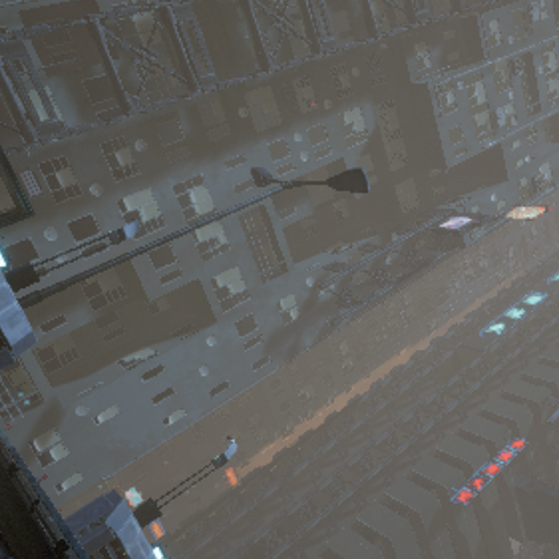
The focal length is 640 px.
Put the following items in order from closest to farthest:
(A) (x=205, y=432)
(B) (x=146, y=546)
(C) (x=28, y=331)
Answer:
(C) (x=28, y=331) → (B) (x=146, y=546) → (A) (x=205, y=432)

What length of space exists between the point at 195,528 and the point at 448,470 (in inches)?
780

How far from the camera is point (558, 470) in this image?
55382mm

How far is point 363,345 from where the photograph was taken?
77243 mm

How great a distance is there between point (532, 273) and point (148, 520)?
5653 centimetres

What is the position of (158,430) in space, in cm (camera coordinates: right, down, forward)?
(-642, 846, 3770)

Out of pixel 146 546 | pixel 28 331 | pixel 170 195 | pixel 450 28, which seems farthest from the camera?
pixel 450 28

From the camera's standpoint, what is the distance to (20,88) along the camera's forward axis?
29.6 metres

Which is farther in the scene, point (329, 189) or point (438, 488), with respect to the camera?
point (438, 488)

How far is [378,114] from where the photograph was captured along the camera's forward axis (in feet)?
140

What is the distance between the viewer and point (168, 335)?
3956 cm

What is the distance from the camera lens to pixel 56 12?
33.7 meters

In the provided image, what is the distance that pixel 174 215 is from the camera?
120 feet

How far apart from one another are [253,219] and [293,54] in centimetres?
1000

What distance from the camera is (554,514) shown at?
1904 inches

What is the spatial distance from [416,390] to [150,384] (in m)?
29.6

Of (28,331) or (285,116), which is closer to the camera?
(28,331)

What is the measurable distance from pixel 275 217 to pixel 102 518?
21329 mm

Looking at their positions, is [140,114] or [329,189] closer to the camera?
[140,114]

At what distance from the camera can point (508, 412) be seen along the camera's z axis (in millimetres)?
52415

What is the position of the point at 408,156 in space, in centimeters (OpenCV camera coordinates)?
(937, -882, 4446)

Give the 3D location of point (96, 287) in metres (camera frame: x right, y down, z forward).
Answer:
(-9.37, 0.41, 36.60)

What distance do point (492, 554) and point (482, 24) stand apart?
43.4 metres
